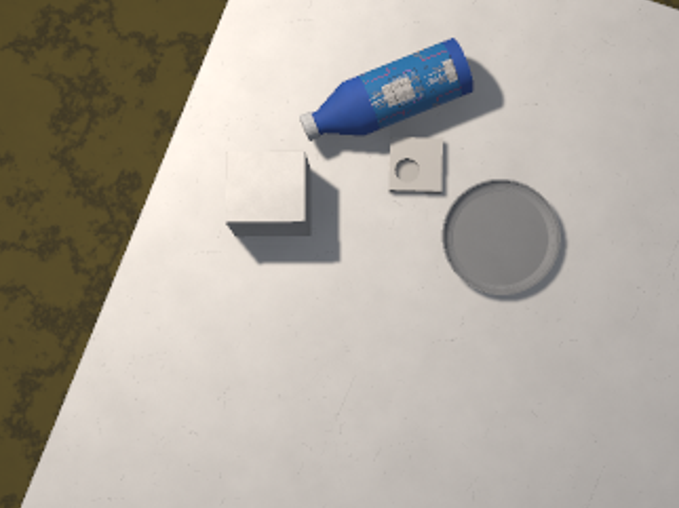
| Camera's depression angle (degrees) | 77 |
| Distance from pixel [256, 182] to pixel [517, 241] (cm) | 30 |
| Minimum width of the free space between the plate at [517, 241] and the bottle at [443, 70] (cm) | 10 |
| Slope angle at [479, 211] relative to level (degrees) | 0 |
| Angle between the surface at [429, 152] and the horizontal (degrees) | 1 |
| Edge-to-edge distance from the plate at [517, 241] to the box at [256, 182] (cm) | 15 |
